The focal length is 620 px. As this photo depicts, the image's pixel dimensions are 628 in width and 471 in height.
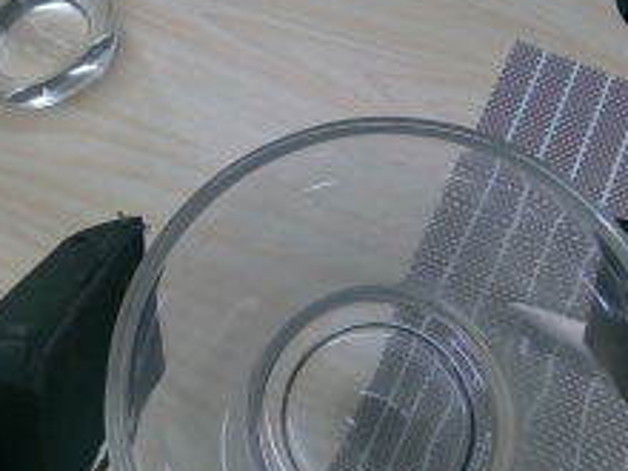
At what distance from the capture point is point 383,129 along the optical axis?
77 mm

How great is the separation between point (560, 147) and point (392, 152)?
0.534 feet

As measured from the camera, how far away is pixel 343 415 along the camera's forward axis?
0.153m

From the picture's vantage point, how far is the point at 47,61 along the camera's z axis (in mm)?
219

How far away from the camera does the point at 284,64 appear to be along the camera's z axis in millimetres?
242

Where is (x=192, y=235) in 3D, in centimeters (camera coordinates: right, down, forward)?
(-1.6, 0.0, 8.0)

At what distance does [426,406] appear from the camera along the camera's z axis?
0.499 ft

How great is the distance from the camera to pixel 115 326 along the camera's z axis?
0.072 meters

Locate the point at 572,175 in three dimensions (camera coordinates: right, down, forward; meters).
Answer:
(0.092, -0.021, 0.219)

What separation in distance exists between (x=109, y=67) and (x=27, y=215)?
0.068 meters

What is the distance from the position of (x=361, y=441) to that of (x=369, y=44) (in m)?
0.156

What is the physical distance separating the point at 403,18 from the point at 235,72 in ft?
0.234

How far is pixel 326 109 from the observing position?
0.234 meters

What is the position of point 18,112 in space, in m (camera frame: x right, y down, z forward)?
(-0.116, -0.048, 0.242)

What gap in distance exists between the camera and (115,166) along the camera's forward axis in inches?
9.08

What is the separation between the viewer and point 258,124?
0.766ft

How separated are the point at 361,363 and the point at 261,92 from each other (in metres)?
0.125

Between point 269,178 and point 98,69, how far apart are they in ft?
0.604
